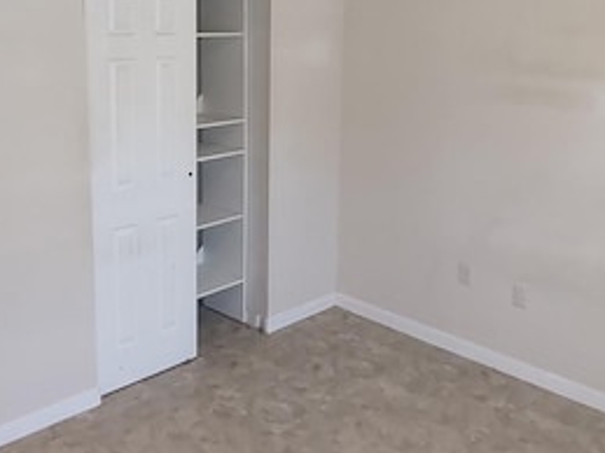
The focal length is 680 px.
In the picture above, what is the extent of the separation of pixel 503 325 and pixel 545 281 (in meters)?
0.35

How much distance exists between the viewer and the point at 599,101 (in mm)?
3065

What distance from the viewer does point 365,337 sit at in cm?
403

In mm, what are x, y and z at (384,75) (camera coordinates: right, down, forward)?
(454, -865, 3788)

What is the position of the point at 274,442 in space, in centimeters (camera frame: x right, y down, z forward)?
(-13, 89, 307)

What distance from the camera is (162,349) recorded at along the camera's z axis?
3595mm

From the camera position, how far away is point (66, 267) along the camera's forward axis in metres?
2.99

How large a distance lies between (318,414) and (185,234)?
3.59ft

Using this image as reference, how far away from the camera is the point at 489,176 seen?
351cm

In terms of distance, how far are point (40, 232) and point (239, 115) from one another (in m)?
1.37

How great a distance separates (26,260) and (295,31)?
1844 mm

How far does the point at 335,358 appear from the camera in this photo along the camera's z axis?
379cm

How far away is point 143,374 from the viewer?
11.6 ft

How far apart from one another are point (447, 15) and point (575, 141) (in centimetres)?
89

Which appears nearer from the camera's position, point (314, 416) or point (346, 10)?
point (314, 416)

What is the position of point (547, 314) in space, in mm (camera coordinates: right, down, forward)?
(1169, 391, 3485)

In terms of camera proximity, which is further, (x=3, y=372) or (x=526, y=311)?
(x=526, y=311)

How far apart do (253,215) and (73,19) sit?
5.28ft

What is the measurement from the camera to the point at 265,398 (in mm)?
3404

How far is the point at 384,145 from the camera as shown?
3.90 metres
